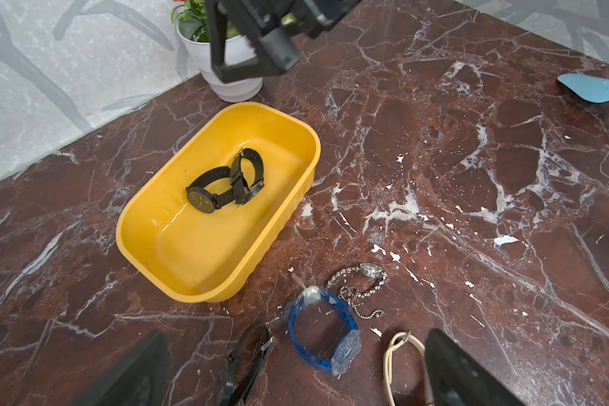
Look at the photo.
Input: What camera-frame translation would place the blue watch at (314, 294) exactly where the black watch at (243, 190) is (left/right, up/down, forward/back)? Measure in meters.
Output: left by 0.087m, up by 0.108m, forward by 0.043m
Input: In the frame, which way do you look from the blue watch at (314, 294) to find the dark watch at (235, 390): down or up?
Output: down
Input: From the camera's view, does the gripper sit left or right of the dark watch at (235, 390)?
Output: right
